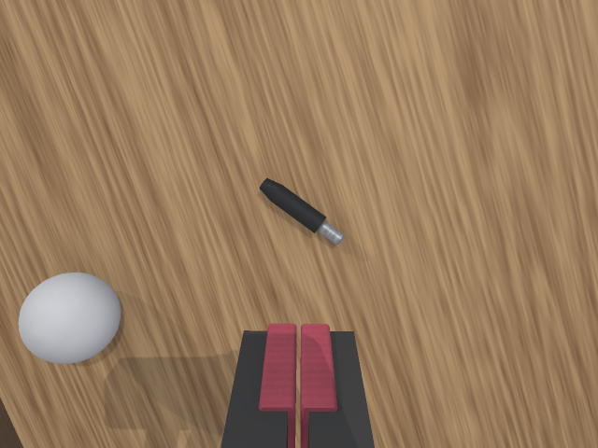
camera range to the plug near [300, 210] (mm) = 170
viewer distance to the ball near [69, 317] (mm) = 165
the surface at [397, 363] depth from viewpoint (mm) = 185
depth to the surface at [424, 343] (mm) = 181
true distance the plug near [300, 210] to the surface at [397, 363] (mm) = 83
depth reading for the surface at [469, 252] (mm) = 171
